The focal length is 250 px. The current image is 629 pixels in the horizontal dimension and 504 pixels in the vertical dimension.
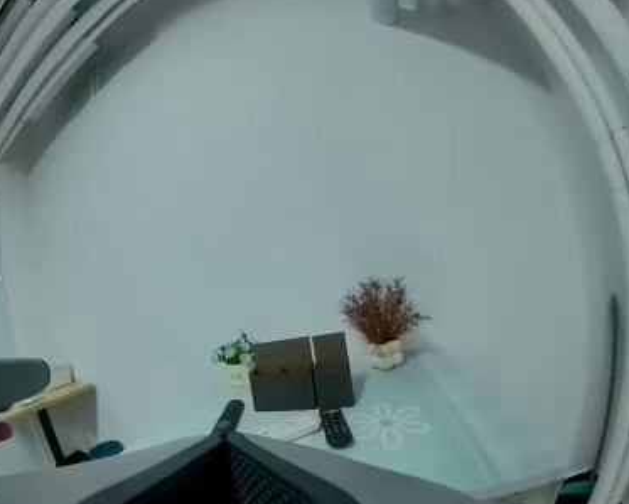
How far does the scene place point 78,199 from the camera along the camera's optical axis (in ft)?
3.77

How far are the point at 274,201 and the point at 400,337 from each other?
0.62 m

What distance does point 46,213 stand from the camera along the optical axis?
1217mm

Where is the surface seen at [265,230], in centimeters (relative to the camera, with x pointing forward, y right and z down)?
(93.1, -17.3, -8.3)

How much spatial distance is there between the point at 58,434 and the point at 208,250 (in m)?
2.08

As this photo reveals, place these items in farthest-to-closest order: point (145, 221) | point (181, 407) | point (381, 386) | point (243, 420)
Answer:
point (145, 221) > point (181, 407) > point (381, 386) > point (243, 420)

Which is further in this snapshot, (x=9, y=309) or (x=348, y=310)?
(x=9, y=309)

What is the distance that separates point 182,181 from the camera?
3.326 ft

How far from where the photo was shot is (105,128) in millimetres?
1160

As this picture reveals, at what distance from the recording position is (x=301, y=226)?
2.995 ft

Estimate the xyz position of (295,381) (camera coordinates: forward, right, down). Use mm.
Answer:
(548, -31, 299)

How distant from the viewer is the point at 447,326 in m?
0.81

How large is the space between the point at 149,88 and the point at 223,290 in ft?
3.92

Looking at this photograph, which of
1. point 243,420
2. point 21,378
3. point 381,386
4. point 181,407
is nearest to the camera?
point 21,378

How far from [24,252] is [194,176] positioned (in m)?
1.83

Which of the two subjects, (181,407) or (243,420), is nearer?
(243,420)

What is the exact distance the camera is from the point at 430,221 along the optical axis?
2.797ft

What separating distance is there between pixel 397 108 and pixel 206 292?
0.98 meters

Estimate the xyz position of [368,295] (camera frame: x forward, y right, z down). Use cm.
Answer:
(74.8, 15.6, 12.1)

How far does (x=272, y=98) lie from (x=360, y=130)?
0.37 m

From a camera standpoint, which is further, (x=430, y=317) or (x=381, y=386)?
(x=430, y=317)

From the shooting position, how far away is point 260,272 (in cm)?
91.5

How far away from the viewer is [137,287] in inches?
39.64
